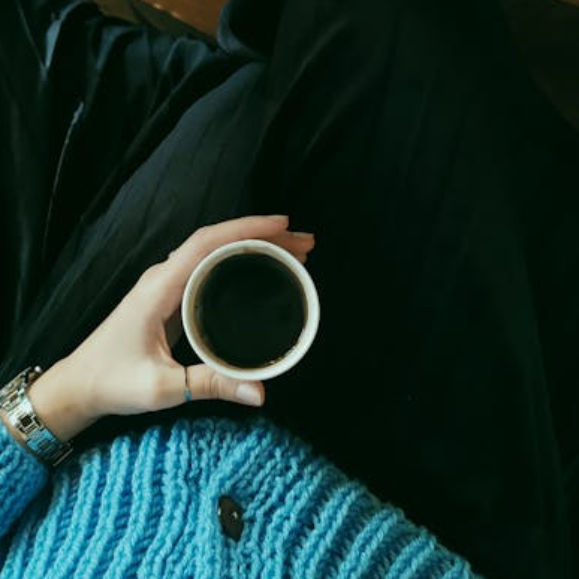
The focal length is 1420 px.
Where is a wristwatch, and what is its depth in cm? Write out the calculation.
Position in the image: (30, 419)
Edges: (9, 382), (54, 466)
Apparent size = √((54 - 9)² + (466 - 382)²) = 95 px
True size ≈ 5.5 cm
Distance = focal length × true size / apparent size = 1420 × 5.5 / 95 = 82.2 cm
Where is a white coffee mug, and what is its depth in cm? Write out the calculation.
Position in the image: (195, 317)
Edges: (193, 271), (307, 350)
Apparent size = √((307 - 193)² + (350 - 271)²) = 139 px
True size ≈ 7.4 cm
Distance = focal length × true size / apparent size = 1420 × 7.4 / 139 = 75.6 cm
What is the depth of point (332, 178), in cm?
88.6
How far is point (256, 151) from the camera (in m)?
0.884
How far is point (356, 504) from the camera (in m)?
0.806
